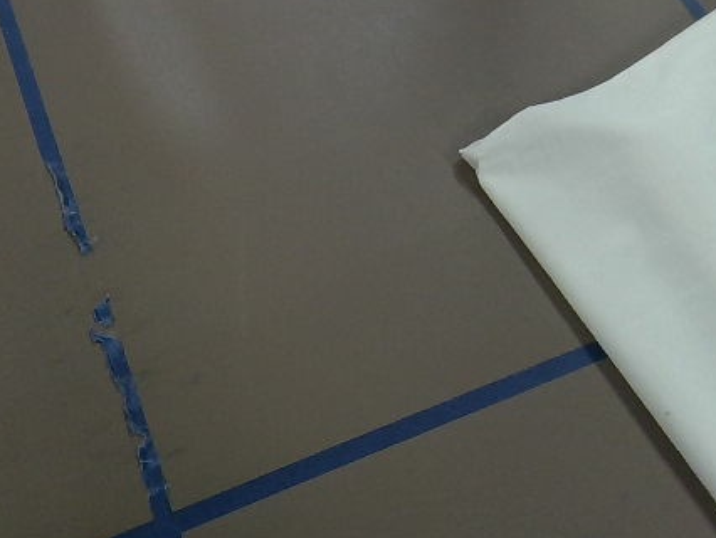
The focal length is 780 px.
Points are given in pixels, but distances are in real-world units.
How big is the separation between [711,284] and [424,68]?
0.647ft

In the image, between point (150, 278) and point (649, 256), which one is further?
point (649, 256)

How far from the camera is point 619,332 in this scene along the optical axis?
0.403m

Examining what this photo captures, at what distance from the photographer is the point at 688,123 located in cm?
46.1

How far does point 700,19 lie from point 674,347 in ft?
0.720

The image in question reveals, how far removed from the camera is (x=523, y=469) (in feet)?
1.231

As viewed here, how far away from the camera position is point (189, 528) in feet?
1.154

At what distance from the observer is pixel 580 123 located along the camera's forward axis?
0.453 meters

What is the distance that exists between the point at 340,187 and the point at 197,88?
0.103m

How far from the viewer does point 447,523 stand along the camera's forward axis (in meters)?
0.363

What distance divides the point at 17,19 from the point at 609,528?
42.3 centimetres

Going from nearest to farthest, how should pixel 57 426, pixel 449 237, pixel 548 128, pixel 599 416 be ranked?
pixel 57 426 → pixel 599 416 → pixel 449 237 → pixel 548 128

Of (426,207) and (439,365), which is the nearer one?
(439,365)

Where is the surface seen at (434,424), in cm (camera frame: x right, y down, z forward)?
(3.7, 7.5, 38.1)

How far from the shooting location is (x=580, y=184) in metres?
0.437

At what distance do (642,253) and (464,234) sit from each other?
9.4 centimetres

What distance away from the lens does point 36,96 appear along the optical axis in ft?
1.417

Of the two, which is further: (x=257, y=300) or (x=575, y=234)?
(x=575, y=234)

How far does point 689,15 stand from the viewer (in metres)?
0.496

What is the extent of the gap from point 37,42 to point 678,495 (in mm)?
419

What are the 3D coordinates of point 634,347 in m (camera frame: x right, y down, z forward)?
(0.138, 0.039, 0.400)

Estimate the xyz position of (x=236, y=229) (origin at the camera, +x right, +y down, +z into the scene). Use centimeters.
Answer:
(-6.5, -2.1, 41.1)

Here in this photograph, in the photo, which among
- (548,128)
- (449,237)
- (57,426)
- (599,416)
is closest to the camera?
(57,426)
